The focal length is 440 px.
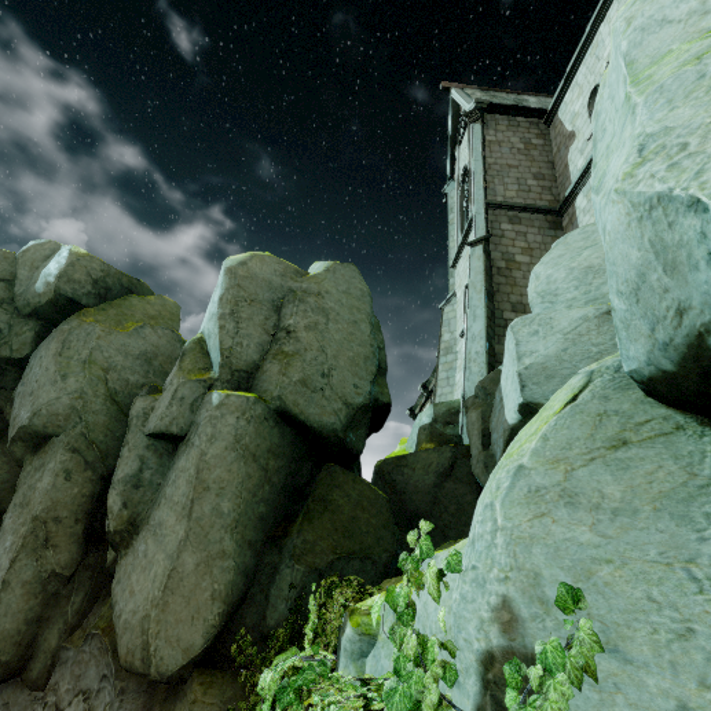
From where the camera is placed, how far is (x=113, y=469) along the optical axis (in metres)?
9.33

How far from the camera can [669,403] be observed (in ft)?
8.52

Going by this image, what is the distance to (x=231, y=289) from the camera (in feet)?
32.8

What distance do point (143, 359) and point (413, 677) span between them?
34.2ft

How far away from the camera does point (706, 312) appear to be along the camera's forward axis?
6.25 feet

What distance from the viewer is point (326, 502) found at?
869 cm

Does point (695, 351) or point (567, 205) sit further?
point (567, 205)

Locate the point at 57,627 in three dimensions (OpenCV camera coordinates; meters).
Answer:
(-5.84, 5.33, 8.48)

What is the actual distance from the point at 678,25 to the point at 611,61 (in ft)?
3.05

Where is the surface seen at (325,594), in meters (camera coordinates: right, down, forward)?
(-0.48, 3.77, 6.88)

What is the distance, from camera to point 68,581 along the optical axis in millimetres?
8720

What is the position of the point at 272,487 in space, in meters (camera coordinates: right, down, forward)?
(-1.62, 2.59, 8.59)

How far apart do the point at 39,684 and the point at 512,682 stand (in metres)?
10.3

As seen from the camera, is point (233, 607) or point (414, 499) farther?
point (414, 499)

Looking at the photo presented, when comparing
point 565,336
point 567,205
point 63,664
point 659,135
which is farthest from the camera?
point 567,205

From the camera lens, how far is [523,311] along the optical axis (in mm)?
14991

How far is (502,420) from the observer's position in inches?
351

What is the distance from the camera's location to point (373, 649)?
505 cm

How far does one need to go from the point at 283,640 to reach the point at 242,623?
87 cm

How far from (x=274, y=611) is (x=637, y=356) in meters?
7.33

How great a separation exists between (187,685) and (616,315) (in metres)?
8.27

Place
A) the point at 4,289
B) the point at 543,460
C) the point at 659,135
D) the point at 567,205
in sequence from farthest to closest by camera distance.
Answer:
the point at 567,205 → the point at 4,289 → the point at 543,460 → the point at 659,135

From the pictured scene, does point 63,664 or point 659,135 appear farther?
point 63,664
